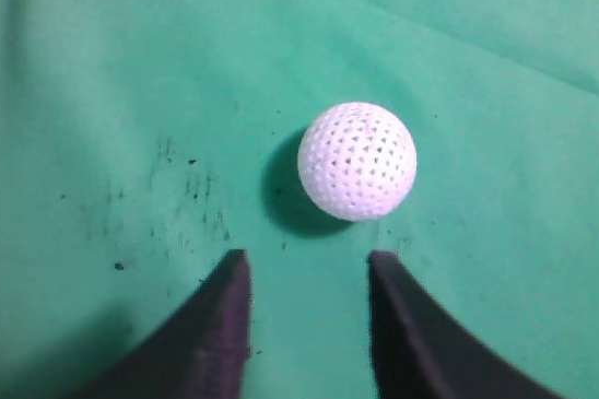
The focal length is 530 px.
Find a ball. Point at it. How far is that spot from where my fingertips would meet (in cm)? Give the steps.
Where the fingertips would meet: pixel (304, 245), depth ≈ 12.1 cm
Ball: pixel (356, 162), depth ≈ 17.1 cm
Ahead = object depth - fingertip depth = 17.1 - 12.1 = 5.0 cm
Right of the fingertips ≈ 1.6 cm
Down from the fingertips ≈ -1.6 cm
Distance = √(ahead² + right² + down²) = √(5.0² + 1.6² + (-1.6)²) = 5.5 cm
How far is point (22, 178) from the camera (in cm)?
21.0
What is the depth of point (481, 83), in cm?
21.0
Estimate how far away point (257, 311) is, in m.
0.209
